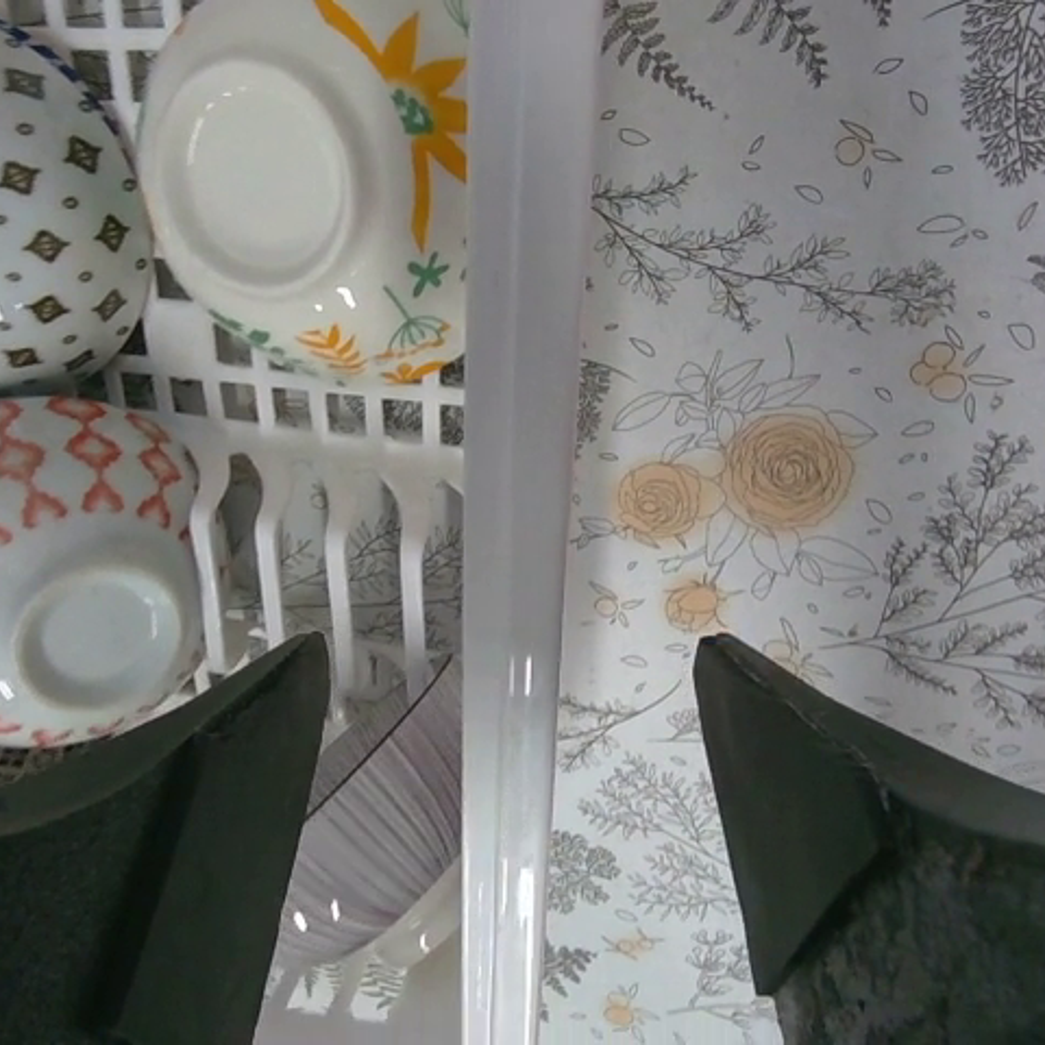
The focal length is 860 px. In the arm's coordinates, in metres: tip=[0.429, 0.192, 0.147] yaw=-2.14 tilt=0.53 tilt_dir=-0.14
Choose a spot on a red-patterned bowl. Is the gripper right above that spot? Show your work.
Red-patterned bowl: pixel (16, 575)
Spot straight below the gripper: (510, 639)
Offset right in the picture ≈ -0.149 m
Offset up in the picture ≈ -0.023 m (measured parallel to the ground, though from here the point appears above the landing spot)
Picture right, in the arm's axes = (cos(yaw), sin(yaw)) = (cos(-2.14), sin(-2.14)) = (-0.539, -0.842)
Picture up, in the arm's axes = (-sin(yaw), cos(yaw)) = (0.842, -0.539)
Move = offset right * picture right + offset up * picture up = -0.149 * (-0.539, -0.842) + (-0.023) * (0.842, -0.539) = (0.061, 0.138) m
Goal = tip + move = (0.429, 0.192) + (0.061, 0.138) = (0.490, 0.330) m
Distance to move = sqrt(0.061^2 + 0.138^2) = 0.151 m
Lined up (within 0.02 m)? 0.151 >= 0.02, so no
